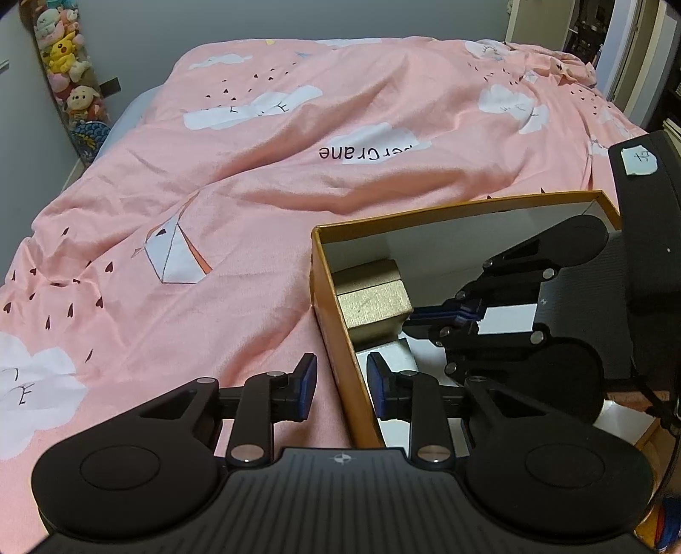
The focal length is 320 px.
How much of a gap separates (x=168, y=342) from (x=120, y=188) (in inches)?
9.50

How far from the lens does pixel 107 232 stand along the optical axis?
291mm

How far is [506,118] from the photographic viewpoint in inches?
17.74

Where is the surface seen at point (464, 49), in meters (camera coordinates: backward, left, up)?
(-0.757, -0.389, 0.750)

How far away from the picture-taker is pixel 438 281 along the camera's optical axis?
0.891ft

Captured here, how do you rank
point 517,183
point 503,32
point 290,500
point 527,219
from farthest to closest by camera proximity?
point 503,32 → point 517,183 → point 527,219 → point 290,500

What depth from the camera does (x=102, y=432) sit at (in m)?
0.052

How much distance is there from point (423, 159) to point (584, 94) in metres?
0.934

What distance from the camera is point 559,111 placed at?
0.566m

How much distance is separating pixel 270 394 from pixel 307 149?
1.195 feet

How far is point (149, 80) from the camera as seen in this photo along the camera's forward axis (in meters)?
1.241

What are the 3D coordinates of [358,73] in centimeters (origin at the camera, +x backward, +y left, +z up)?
(-43.0, -2.5, 33.6)

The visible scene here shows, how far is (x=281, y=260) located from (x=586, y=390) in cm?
22.8

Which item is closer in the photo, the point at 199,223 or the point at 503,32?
the point at 199,223

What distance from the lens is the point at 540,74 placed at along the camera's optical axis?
2.289ft

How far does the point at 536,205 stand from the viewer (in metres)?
0.223

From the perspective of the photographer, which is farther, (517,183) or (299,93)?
(299,93)

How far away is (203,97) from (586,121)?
36.34 inches

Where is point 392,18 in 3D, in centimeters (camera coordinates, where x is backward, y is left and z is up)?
(-129.5, -27.9, 147.1)

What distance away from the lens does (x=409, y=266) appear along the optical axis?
249 mm

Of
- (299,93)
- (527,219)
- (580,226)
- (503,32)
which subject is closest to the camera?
(580,226)

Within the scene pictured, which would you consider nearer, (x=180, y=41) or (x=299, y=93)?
(x=299, y=93)

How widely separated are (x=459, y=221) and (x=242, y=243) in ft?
0.582
